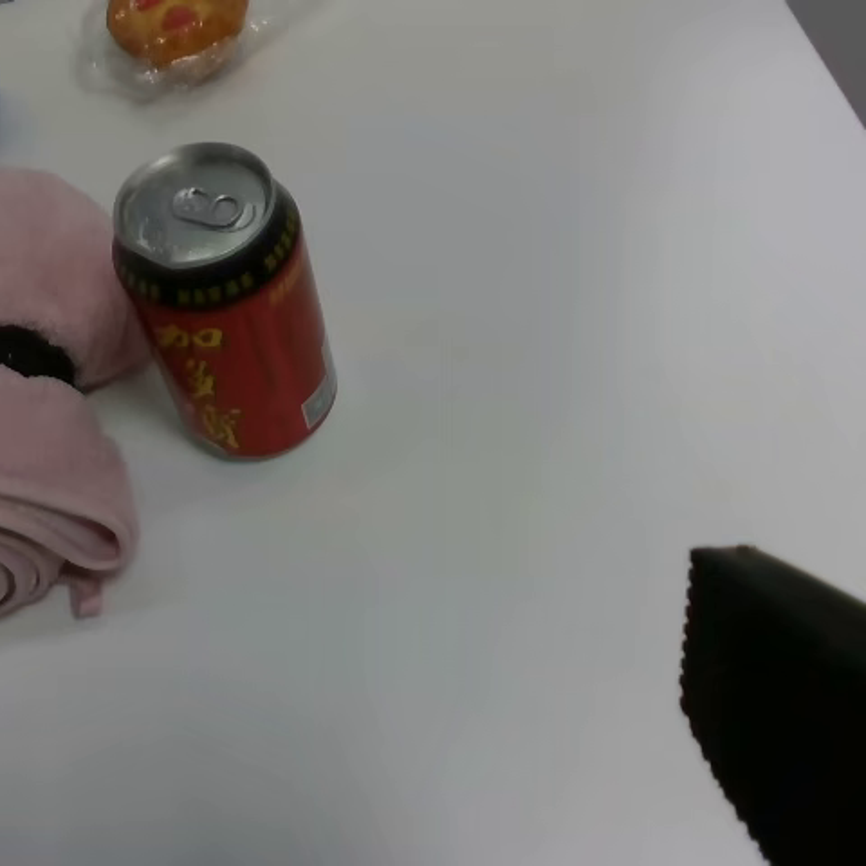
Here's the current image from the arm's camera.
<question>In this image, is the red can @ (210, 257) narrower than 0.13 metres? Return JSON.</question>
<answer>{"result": true}</answer>
